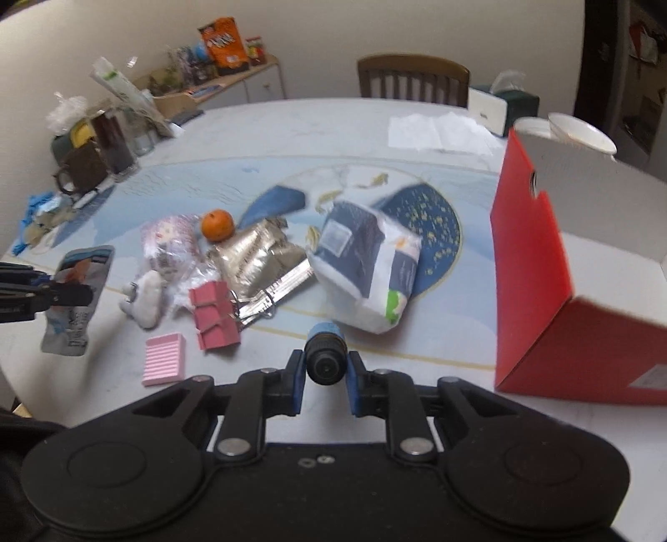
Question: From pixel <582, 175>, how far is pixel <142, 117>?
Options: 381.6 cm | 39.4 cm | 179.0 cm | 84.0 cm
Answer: 84.0 cm

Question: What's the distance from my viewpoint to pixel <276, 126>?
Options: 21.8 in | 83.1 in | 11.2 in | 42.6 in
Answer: 21.8 in

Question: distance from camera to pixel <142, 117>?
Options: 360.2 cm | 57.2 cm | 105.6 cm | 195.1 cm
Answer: 57.2 cm

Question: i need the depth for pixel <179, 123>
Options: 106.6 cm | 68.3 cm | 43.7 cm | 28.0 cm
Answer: 68.3 cm

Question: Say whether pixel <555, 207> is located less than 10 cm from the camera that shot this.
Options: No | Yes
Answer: No

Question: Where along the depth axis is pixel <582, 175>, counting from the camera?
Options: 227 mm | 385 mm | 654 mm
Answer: 227 mm

